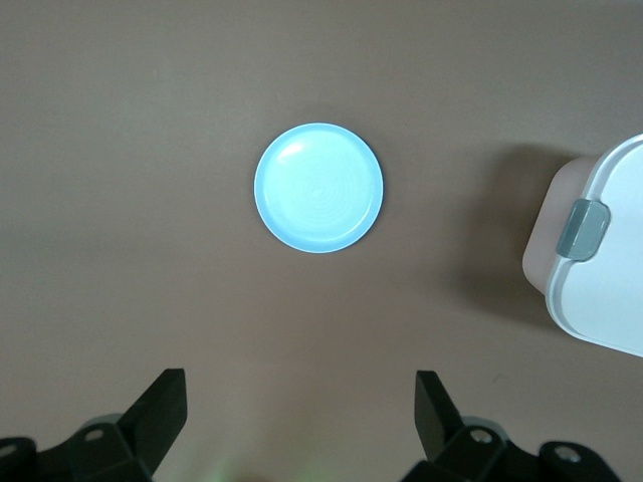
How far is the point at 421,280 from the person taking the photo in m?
0.596

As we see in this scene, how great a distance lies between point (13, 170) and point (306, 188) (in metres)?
0.462

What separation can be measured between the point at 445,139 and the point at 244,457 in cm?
62.7

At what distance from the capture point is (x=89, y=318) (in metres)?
0.647

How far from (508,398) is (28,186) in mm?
837

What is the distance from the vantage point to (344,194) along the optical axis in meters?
0.570

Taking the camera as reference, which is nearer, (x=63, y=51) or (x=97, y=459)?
(x=97, y=459)

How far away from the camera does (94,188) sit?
0.600 m

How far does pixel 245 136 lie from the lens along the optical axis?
56.9cm

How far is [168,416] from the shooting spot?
13.5 cm

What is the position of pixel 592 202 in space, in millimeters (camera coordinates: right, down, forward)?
(280, -45, 404)

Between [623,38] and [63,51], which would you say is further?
[63,51]

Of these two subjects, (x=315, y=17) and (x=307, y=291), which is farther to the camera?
(x=307, y=291)

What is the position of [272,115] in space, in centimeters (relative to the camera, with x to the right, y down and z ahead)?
(-7.5, -18.7, 56.1)

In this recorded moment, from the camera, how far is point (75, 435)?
0.347 feet

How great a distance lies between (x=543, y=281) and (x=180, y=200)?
20.51 inches

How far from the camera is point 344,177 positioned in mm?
565

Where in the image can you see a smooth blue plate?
[318, 189]
